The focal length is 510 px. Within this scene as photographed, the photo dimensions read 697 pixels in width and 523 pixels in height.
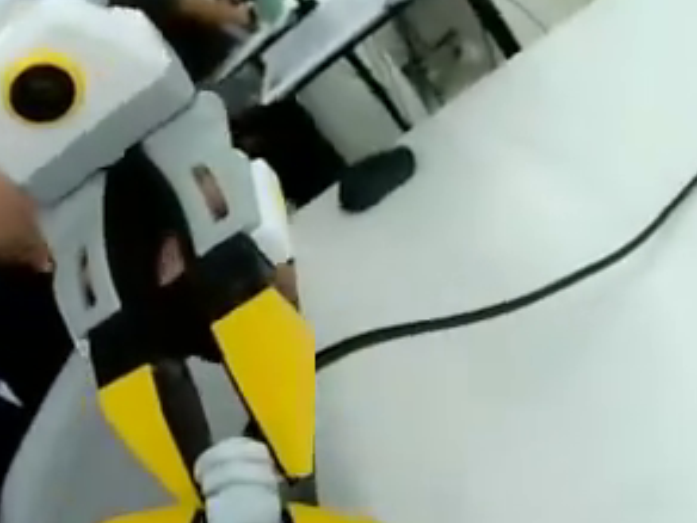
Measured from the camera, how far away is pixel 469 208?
1.456ft

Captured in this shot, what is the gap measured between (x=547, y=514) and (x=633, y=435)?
59mm

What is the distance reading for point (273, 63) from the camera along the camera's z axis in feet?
2.371

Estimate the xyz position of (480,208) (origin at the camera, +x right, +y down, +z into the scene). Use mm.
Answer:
(118, -45, 434)

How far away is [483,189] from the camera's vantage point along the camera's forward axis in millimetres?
450

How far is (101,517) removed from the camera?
256mm

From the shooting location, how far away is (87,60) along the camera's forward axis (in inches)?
4.99

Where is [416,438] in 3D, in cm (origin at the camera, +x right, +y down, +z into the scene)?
(4.7, 11.0, 30.7)

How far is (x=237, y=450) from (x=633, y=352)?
0.792 ft

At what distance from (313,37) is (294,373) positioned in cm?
63.5

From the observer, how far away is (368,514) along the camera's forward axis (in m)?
0.280

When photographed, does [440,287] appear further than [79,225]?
Yes

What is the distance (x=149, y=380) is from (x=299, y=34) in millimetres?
739

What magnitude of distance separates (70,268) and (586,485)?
0.847 ft

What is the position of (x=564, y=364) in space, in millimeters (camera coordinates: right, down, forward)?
(133, 59, 282)

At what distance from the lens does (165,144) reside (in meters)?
0.166

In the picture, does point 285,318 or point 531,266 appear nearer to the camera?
point 285,318

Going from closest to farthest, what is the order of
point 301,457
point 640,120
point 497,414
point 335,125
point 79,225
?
point 301,457 < point 79,225 < point 497,414 < point 640,120 < point 335,125

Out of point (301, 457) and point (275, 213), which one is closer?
point (301, 457)

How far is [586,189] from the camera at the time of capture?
0.368 m

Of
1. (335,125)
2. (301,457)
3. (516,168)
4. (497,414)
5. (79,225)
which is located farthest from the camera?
(335,125)

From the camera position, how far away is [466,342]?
34.1cm

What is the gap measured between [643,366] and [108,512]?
32.9cm
